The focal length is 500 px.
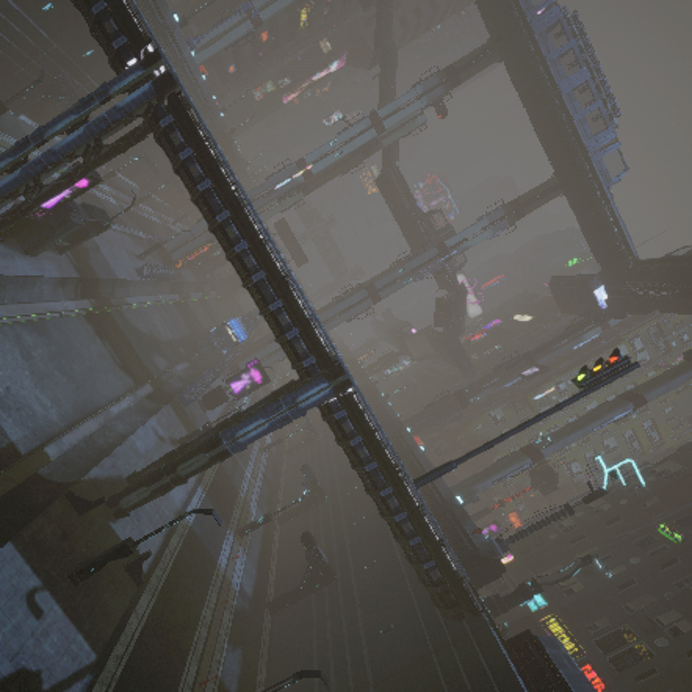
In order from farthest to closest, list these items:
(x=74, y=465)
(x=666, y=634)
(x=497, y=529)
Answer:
(x=497, y=529) > (x=666, y=634) > (x=74, y=465)

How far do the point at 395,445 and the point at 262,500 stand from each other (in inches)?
538

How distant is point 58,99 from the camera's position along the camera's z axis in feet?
121

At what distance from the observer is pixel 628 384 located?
241ft

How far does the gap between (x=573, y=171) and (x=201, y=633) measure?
52.7 meters

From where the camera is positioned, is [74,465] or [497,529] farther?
[497,529]

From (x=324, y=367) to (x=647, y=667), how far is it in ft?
81.1

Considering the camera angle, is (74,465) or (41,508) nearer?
(41,508)

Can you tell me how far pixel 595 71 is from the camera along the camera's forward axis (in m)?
53.2

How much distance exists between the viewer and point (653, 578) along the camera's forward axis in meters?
33.6

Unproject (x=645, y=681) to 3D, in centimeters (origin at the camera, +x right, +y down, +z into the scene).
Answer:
(1617, 1836, 2754)

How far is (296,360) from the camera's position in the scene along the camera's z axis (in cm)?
2093

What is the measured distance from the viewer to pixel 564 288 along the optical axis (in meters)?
68.1

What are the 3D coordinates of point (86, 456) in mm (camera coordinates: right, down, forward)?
(-12443, 5309, 22634)

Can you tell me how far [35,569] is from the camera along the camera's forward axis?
15193 mm

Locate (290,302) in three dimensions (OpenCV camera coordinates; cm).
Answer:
(-233, -167, 2020)

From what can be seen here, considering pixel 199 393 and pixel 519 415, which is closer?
pixel 199 393

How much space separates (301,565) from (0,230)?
2767cm

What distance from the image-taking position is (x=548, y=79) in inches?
2009

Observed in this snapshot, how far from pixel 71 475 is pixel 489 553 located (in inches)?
861

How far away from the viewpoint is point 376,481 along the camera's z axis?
21.6 meters

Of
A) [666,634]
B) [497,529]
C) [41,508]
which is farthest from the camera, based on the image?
[497,529]

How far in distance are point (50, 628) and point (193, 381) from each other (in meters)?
28.9
